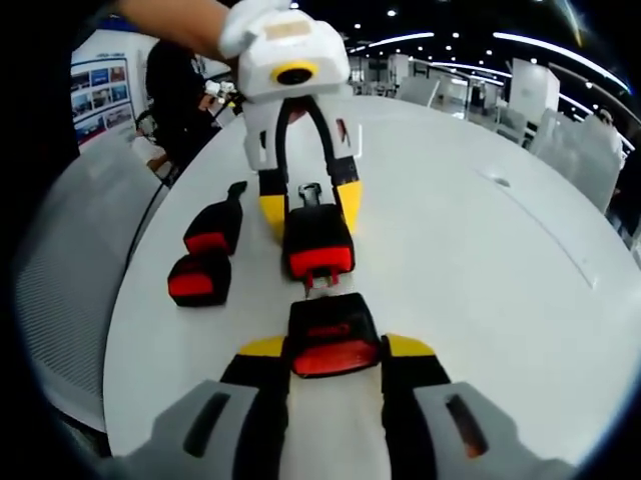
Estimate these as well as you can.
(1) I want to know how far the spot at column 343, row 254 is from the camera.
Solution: approximately 5.8 inches
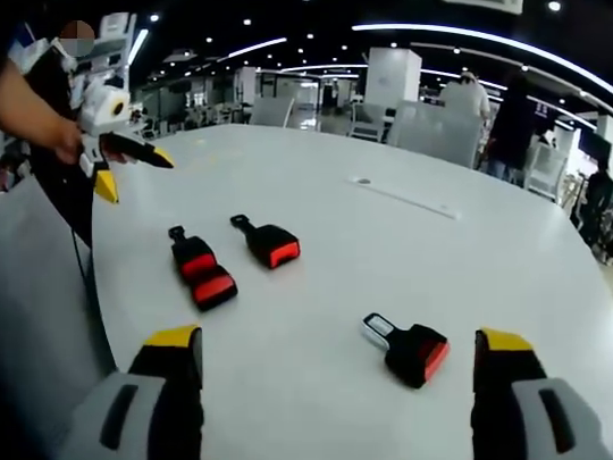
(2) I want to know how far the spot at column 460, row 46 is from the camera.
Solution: approximately 125.8 inches
